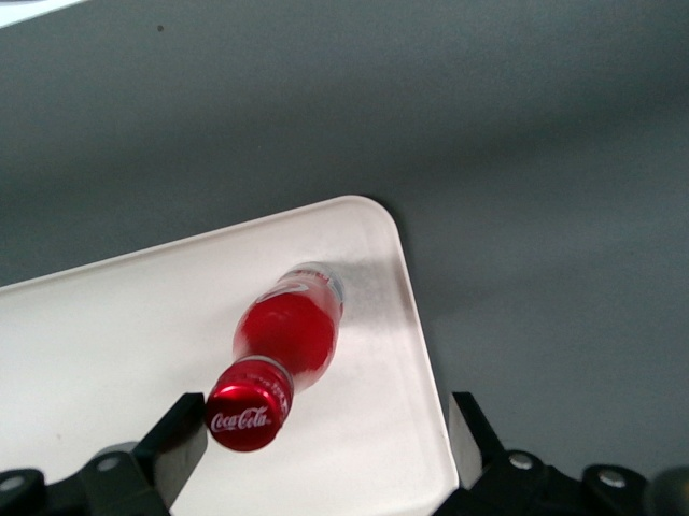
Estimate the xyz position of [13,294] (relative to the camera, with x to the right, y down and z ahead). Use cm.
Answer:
(-25.6, 2.7, 31.3)

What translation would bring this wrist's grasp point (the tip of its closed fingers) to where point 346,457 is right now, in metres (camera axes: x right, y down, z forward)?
(0.007, 0.106, 0.176)

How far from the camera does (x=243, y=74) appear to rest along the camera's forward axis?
29.3cm

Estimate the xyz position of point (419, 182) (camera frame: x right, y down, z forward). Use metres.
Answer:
(0.051, -0.056, 0.303)

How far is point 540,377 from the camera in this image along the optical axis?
0.323m

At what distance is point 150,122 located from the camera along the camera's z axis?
29.7 centimetres

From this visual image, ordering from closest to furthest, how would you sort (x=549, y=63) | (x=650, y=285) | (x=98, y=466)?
(x=98, y=466)
(x=549, y=63)
(x=650, y=285)

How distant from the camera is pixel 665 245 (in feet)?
1.015

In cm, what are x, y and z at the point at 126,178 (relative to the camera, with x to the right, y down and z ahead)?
(-16.3, -5.8, 30.2)

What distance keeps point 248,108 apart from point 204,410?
22.4cm

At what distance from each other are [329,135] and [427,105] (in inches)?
2.89

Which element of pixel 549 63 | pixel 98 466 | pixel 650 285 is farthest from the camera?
pixel 650 285

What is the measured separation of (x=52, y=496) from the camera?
0.096 metres

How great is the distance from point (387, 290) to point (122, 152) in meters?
0.219

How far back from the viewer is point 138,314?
12.40 inches

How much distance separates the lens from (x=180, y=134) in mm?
298

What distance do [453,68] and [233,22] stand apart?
15.9 centimetres

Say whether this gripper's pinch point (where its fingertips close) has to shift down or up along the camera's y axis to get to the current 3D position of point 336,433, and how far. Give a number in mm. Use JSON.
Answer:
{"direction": "down", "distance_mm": 86}

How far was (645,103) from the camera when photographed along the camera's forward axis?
0.297 meters

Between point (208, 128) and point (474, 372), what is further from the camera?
point (474, 372)

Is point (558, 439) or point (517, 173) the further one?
point (558, 439)

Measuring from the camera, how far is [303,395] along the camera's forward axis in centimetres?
32.4

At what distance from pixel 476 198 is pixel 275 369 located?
0.215 m

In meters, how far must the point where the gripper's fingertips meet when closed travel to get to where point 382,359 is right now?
0.170

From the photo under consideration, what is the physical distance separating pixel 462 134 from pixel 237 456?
30.3cm

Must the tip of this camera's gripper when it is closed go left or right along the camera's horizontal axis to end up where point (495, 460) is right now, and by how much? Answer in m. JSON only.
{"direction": "right", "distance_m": 0.044}
